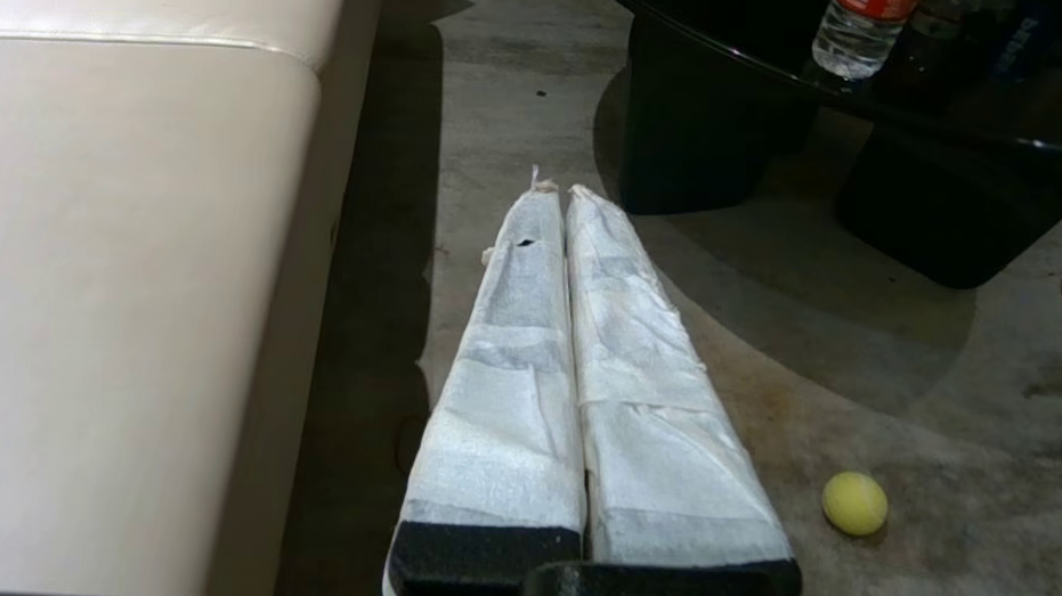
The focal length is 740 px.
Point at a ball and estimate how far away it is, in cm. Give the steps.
Pixel: (856, 503)
Edges: (855, 472), (855, 538)
Size in the image = 538 - 472 = 66 px
Real size ~ 7.0 cm
Depth = focal length * real size / size in the image = 740 * 7.0 / 66 = 78.5 cm
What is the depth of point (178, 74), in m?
0.599
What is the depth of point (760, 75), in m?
0.692
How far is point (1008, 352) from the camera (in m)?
1.052
